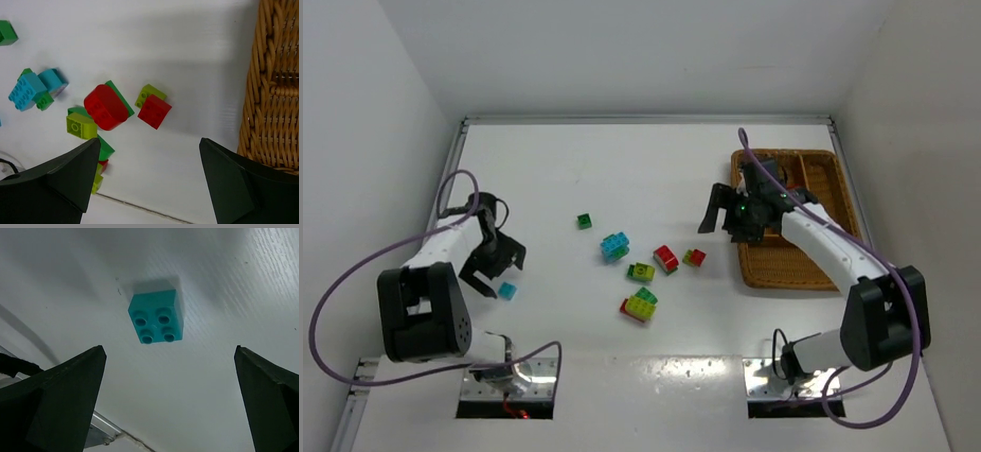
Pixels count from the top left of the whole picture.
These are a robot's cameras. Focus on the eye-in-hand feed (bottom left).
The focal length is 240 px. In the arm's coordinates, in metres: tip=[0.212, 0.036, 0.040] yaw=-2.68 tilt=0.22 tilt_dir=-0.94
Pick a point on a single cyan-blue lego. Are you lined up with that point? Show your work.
Single cyan-blue lego: pixel (156, 316)
Going straight down, the gripper lands at: (170, 329)
Offset right in the picture ≈ -0.009 m
Offset up in the picture ≈ 0.010 m
Picture right, in the arm's axes = (cos(yaw), sin(yaw)) = (cos(-2.68), sin(-2.68)) = (-0.895, -0.445)
Picture up, in the arm's axes = (-sin(yaw), cos(yaw)) = (0.445, -0.895)
Move = offset right · picture right + offset up · picture up = -0.009 · (-0.895, -0.445) + 0.010 · (0.445, -0.895) = (0.013, -0.005) m
Goal = tip + move = (0.212, 0.036) + (0.013, -0.005) = (0.225, 0.031) m
Distance to move = √(0.013² + (-0.005)²) = 0.014 m
Lined up (within 0.02 m)? 0.014 < 0.02, so yes
